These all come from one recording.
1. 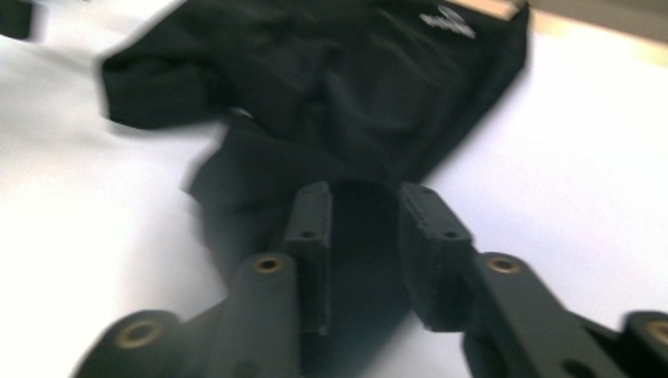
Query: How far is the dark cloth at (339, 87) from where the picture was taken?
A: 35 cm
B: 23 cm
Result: B: 23 cm
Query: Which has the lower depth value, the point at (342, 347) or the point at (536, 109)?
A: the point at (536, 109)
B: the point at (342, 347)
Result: B: the point at (342, 347)
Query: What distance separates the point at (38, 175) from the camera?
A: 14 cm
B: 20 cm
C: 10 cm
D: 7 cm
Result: B: 20 cm
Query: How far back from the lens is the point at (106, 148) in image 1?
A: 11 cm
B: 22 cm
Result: B: 22 cm
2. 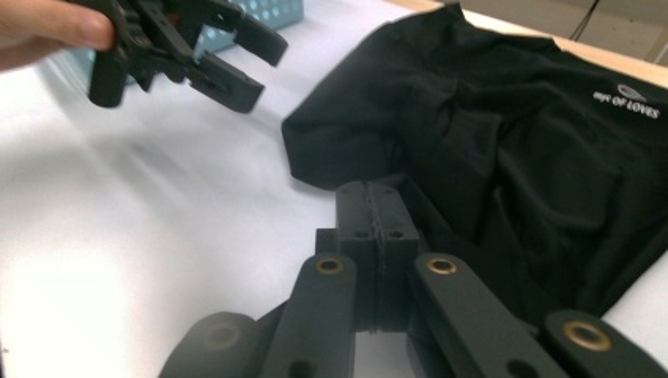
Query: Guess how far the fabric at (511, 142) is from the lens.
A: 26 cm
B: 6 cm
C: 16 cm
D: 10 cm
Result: A: 26 cm
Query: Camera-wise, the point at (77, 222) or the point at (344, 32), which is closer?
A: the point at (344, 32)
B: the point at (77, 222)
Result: B: the point at (77, 222)
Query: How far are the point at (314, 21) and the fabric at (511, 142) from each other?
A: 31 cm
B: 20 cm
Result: A: 31 cm
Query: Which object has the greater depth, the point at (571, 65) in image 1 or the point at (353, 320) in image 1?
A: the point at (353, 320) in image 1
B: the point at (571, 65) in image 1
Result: B: the point at (571, 65) in image 1
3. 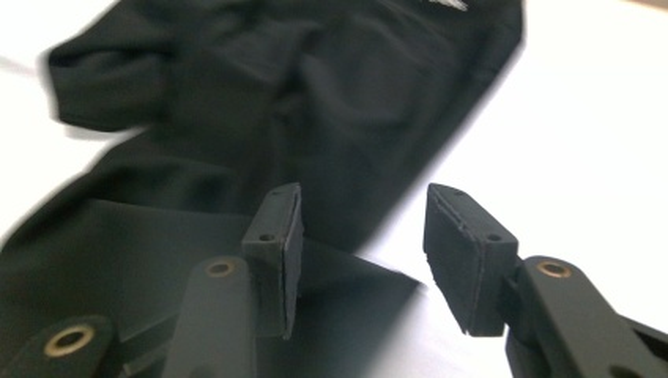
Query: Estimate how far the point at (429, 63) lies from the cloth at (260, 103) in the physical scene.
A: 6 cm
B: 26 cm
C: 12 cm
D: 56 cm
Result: C: 12 cm
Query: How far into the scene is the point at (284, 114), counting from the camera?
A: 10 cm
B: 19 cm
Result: B: 19 cm
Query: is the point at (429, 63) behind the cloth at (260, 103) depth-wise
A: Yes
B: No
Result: A: Yes
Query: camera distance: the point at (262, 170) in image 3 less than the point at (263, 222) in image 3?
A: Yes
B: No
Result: B: No
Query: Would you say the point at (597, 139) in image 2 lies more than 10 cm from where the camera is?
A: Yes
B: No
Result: A: Yes
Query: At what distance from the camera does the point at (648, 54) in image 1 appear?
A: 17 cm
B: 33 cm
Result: B: 33 cm
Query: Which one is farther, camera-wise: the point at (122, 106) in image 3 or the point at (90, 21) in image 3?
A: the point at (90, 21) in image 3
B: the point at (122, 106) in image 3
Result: A: the point at (90, 21) in image 3
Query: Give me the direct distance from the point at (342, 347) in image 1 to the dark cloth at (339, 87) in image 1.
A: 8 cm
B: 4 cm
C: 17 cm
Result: C: 17 cm
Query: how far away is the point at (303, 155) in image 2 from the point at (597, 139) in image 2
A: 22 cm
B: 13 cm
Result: A: 22 cm
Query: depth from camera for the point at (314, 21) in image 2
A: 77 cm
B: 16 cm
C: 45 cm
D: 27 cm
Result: C: 45 cm
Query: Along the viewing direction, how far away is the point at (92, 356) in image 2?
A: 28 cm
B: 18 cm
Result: B: 18 cm
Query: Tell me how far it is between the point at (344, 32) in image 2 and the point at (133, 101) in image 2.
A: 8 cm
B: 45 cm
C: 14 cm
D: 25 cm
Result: D: 25 cm
